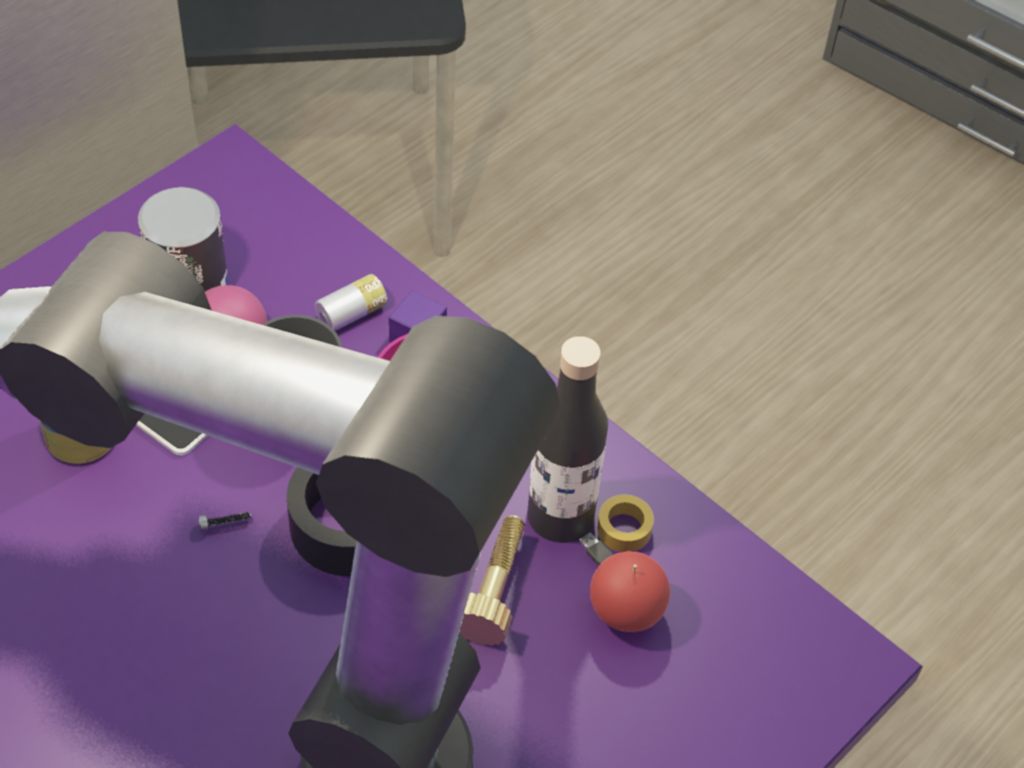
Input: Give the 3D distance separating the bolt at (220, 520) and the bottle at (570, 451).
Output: The distance is about 0.32 m.
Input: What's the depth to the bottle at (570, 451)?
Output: 1.43 m.
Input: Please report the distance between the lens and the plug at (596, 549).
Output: That's 1.53 m.
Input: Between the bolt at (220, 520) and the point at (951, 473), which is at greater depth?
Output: The point at (951, 473).
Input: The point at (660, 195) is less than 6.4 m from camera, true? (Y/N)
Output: Y
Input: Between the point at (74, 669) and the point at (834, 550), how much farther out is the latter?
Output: My estimate is 1.08 m.
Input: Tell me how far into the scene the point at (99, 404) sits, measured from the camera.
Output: Looks like 1.18 m.
